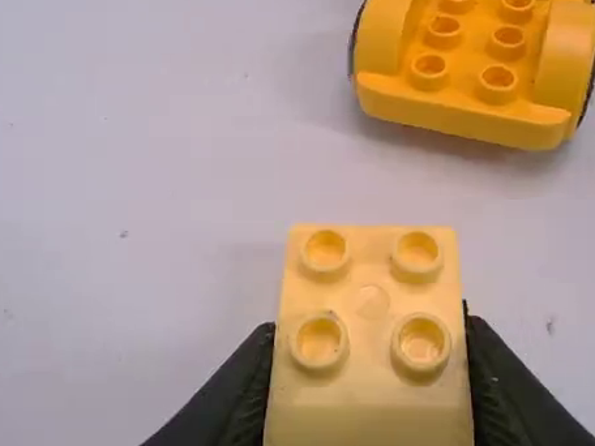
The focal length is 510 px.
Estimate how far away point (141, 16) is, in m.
0.181
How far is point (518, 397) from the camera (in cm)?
6.4
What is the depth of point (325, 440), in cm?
7.8
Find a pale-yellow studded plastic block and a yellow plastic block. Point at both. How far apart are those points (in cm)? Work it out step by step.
Pale-yellow studded plastic block: at (371, 389), depth ≈ 8.1 cm
Yellow plastic block: at (454, 59), depth ≈ 12.7 cm
Offset in the image plane ≈ 6.5 cm
Depth offset = 12.7 - 8.1 = 4.6 cm
Distance = √(offset in the image plane² + depth offset²) = √(6.5² + 4.6²) = 8.0 cm
